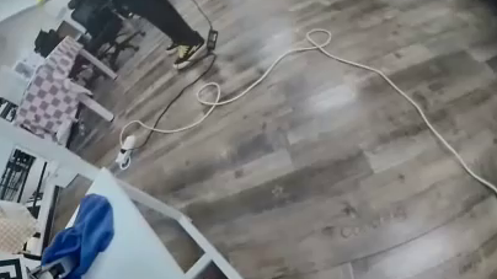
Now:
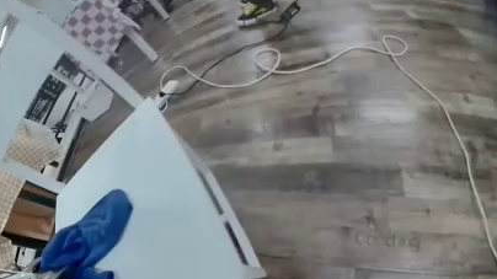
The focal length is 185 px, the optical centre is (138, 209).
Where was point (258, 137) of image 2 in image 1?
[219, 169]
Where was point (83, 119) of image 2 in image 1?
[56, 187]
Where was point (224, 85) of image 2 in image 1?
[176, 129]
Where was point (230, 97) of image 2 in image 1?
[184, 139]
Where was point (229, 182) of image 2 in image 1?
[203, 220]
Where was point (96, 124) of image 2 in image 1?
[70, 189]
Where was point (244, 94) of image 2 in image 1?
[195, 132]
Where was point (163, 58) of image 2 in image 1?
[118, 116]
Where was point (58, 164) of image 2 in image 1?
[40, 233]
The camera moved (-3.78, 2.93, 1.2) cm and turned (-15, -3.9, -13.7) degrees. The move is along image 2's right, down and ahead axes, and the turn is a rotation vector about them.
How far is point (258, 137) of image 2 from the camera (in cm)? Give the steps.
Match in image 1: (219, 169)
Lens distortion: too large to triangulate
Depth ≈ 59.4 cm
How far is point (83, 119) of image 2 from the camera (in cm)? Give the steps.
Match in image 1: (56, 187)
Lens distortion: too large to triangulate
Depth ≈ 194.7 cm
